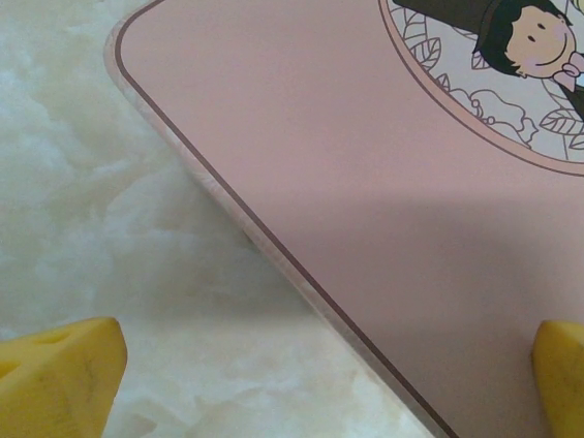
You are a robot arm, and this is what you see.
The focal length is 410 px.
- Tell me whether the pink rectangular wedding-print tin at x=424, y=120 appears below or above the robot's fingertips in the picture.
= above
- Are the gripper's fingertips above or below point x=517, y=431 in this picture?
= above
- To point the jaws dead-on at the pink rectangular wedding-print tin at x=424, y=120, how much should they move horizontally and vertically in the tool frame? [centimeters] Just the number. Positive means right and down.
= 2.6, -4.2
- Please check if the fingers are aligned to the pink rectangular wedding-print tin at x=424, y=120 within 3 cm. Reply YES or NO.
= NO
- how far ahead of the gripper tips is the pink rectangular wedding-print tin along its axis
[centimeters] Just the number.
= 3.7
